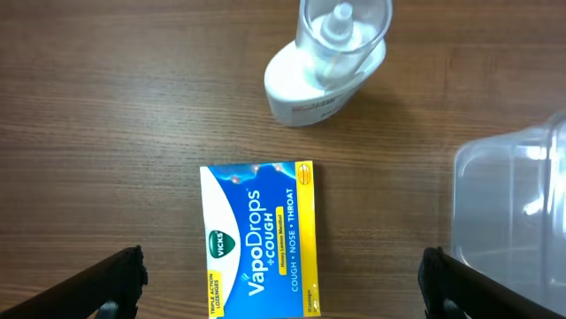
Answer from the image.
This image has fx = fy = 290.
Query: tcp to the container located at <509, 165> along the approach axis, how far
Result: 12.9 centimetres
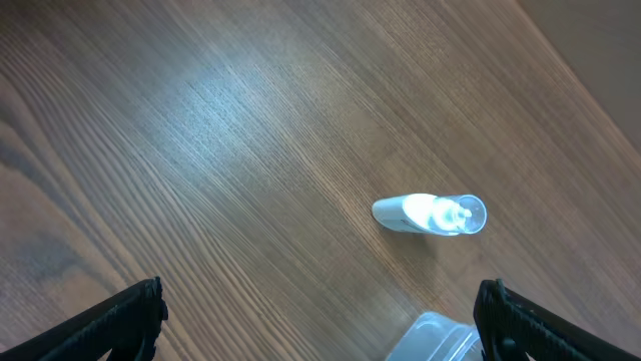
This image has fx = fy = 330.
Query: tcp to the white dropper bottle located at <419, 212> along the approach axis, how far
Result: 17.1 centimetres
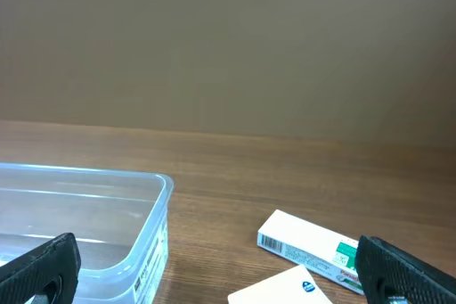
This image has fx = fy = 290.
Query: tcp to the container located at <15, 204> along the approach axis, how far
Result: 19.7 centimetres
